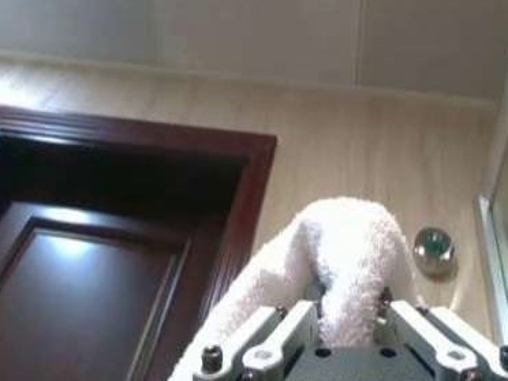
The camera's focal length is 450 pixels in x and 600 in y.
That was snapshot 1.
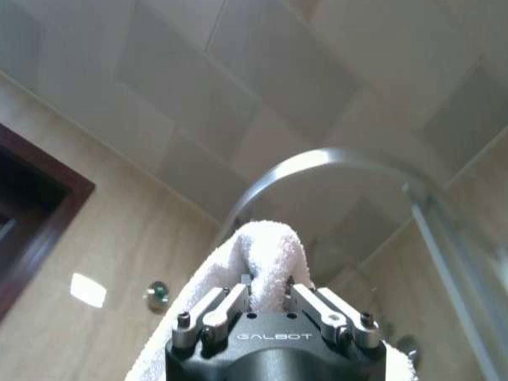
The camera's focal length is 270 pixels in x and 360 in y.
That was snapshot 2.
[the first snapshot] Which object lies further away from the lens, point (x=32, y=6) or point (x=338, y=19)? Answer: Point (x=32, y=6) is the farther one.
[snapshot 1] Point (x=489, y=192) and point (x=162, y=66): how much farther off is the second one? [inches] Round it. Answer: 19in.
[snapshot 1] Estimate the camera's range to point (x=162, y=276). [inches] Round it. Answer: The camera is 45in from point (x=162, y=276).
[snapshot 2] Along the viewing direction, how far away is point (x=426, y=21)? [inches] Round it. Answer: Looks like 42in.
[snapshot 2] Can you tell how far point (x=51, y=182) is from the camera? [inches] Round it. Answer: Point (x=51, y=182) sits about 47in away.
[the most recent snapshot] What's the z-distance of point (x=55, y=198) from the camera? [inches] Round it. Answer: Its depth is about 48in.
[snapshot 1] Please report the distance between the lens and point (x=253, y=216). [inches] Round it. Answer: Close to 42in.
